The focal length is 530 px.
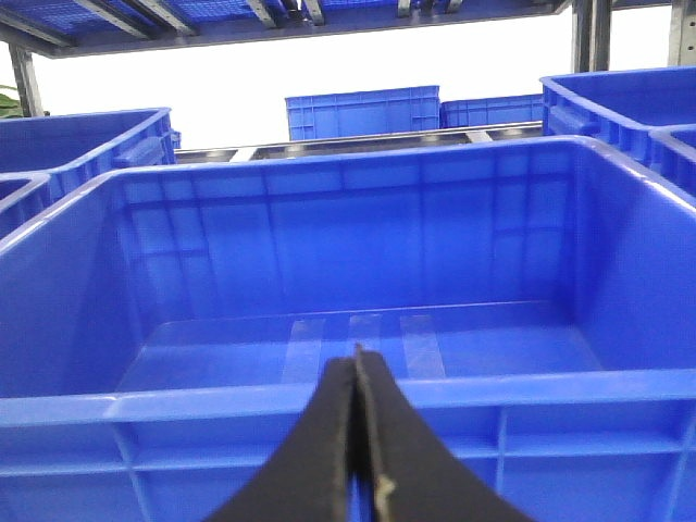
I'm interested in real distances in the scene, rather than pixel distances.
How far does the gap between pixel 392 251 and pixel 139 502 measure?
331 millimetres

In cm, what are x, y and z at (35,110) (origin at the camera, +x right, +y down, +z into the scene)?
(-116.4, -51.9, 203.2)

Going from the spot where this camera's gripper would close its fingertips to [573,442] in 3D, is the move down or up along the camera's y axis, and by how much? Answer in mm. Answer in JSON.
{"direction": "down", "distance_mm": 38}

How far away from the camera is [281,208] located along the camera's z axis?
48.5 cm

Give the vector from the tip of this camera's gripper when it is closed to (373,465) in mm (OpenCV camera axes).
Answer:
(1, -2, -42)

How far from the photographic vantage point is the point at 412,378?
43.8 cm

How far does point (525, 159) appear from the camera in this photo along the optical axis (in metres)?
0.463

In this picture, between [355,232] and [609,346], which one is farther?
[355,232]

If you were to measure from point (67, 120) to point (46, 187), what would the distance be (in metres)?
0.381

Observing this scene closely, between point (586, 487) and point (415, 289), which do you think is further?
point (415, 289)

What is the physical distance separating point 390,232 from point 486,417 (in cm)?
31.1

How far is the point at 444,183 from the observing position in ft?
1.548

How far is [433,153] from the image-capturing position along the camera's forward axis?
461 millimetres

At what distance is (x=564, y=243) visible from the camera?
48.5 cm

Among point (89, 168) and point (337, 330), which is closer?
point (337, 330)

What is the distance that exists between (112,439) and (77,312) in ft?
0.791

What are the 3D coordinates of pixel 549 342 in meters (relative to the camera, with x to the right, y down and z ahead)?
(0.177, 0.081, 0.465)

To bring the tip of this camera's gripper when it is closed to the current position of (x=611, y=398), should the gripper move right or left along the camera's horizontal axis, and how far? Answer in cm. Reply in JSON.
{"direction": "right", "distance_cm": 8.5}

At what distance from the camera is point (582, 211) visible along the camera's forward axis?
1.481ft

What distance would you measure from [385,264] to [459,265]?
0.229 ft

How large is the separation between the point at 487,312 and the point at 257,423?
0.360 meters

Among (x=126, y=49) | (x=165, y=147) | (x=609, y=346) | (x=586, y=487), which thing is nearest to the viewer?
(x=586, y=487)

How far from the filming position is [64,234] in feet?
1.304

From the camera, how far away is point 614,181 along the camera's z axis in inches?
15.49

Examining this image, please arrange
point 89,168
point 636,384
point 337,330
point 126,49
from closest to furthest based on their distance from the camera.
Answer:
point 636,384 < point 337,330 < point 89,168 < point 126,49

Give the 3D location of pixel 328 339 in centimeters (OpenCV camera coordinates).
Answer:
(-1.5, 8.4, 49.3)

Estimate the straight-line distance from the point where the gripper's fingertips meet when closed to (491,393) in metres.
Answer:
0.085
